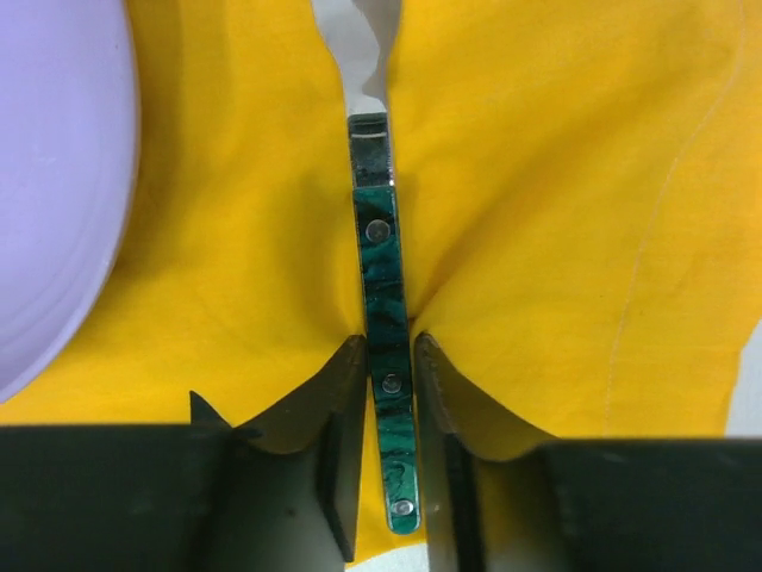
Right now, the purple plate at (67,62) is one hundred eighteen millimetres from the gripper tips.
Right now, the cloth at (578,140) is eighty-two millimetres from the gripper tips.
